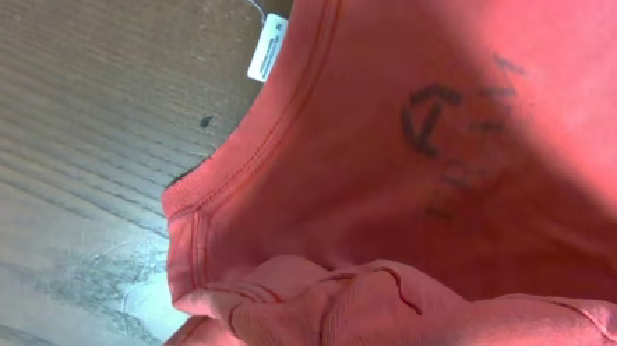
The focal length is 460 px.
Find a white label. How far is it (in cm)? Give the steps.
Pixel: (277, 24)
Edge pixels: (257, 80), (279, 16)
Size in pixels = √((279 - 257)² + (80 - 16)²) = 68 px
Actual size ≈ 3.2 cm
Depth = focal length · actual size / size in pixels = 460 · 3.2 / 68 = 21.6 cm
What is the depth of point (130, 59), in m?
0.214
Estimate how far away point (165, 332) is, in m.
0.242
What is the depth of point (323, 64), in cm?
22.6
